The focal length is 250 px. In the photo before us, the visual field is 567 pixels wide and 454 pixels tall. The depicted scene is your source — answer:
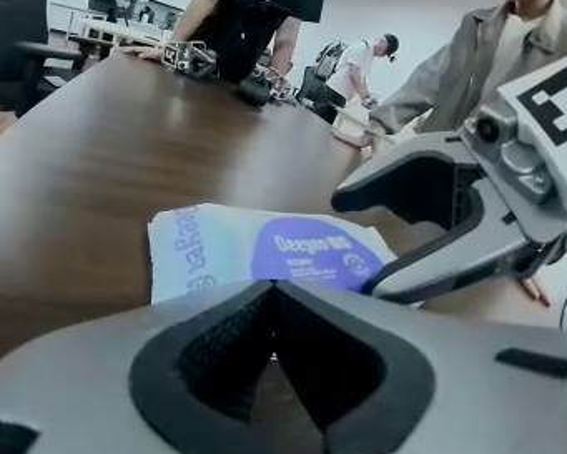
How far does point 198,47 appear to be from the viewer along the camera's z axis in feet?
1.937

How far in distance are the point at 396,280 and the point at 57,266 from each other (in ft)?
0.617

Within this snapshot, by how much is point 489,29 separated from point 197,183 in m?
0.839

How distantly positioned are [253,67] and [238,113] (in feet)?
1.513

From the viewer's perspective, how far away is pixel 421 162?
6.55 inches

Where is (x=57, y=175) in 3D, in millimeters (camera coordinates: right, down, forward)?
(-186, -31, 160)

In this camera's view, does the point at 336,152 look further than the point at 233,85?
No

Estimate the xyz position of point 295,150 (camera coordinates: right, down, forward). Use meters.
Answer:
(0.024, -0.145, 0.465)

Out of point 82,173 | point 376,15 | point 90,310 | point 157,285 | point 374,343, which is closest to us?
point 374,343

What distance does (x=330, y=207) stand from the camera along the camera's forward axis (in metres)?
0.339

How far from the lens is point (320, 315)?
3.43 inches

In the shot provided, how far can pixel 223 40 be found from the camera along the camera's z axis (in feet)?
2.282

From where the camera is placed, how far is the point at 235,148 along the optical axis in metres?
0.354

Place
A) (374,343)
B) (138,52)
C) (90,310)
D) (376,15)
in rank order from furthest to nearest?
1. (376,15)
2. (138,52)
3. (90,310)
4. (374,343)

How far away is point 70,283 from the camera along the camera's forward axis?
0.118 m

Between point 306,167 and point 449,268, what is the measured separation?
33.0 cm

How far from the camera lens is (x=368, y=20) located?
250.2cm

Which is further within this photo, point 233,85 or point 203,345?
point 233,85

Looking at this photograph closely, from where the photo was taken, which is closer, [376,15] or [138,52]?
[138,52]

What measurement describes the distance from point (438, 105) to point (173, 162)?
2.446 ft

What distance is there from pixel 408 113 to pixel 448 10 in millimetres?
2514

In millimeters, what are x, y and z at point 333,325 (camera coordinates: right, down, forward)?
(16, 32, 82)

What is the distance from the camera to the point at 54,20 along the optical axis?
245.3 cm
